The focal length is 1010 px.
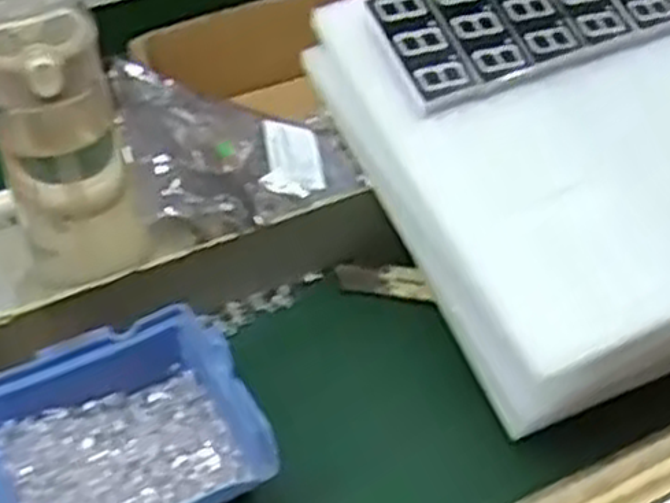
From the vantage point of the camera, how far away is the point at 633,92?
0.47 meters

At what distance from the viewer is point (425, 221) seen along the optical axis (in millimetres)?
436

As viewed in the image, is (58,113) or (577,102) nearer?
(577,102)

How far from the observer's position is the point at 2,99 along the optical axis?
1.869ft

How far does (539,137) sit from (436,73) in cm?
5.5

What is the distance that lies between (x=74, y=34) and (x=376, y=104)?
0.20 meters

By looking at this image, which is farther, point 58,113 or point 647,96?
point 58,113

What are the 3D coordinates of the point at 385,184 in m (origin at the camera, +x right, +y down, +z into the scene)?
(0.023, -0.030, 0.455)

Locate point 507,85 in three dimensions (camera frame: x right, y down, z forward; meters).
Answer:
(0.078, -0.075, 0.451)

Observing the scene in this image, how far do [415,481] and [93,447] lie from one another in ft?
0.62

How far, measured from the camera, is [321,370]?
55.3 centimetres

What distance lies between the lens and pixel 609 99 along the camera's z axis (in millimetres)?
466

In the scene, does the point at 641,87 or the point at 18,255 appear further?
the point at 18,255

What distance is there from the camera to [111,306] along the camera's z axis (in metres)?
0.49

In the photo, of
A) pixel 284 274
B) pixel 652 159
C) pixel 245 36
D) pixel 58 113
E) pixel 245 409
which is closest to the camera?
pixel 245 409

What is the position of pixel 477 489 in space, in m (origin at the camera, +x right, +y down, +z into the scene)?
(0.076, 0.128, 0.529)

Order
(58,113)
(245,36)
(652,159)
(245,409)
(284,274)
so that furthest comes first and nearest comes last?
(245,36)
(58,113)
(284,274)
(652,159)
(245,409)

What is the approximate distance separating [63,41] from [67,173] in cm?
12.0

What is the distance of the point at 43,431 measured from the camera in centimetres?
43.3

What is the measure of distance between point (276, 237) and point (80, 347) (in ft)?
0.38

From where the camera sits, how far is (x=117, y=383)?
0.45m

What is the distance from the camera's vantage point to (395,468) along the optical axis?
0.55m

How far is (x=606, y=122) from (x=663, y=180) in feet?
0.13
